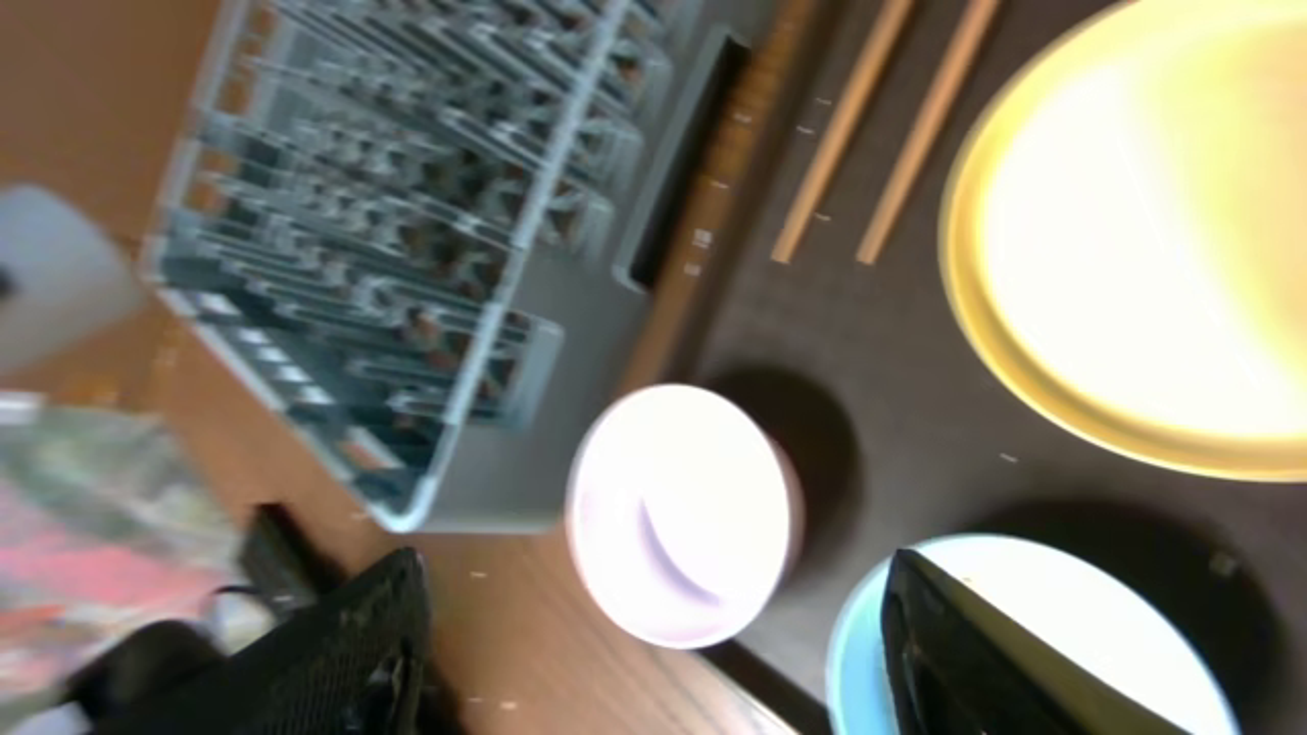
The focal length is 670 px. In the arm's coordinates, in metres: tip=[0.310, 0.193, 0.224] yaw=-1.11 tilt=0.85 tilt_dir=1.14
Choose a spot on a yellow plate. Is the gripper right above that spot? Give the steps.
Yellow plate: at (1124, 227)
Spot straight below the gripper: (941, 542)
Error right in the image ≈ 0.069 m
Error up in the image ≈ 0.121 m
Image right, in the arm's axes = (cos(yaw), sin(yaw)) = (cos(-1.11), sin(-1.11)) = (0.445, -0.896)
Image up, in the arm's axes = (-sin(yaw), cos(yaw)) = (0.896, 0.445)
Move = error right × image right + error up × image up = 0.069 × (0.445, -0.896) + 0.121 × (0.896, 0.445) = (0.139, -0.008) m
New position = tip + move = (0.310, 0.193) + (0.139, -0.008) = (0.449, 0.185) m
Length of the move = √(0.139² + (-0.008)²) = 0.139 m
Lined up (within 0.02 m)? 0.139 ≥ 0.02, so no
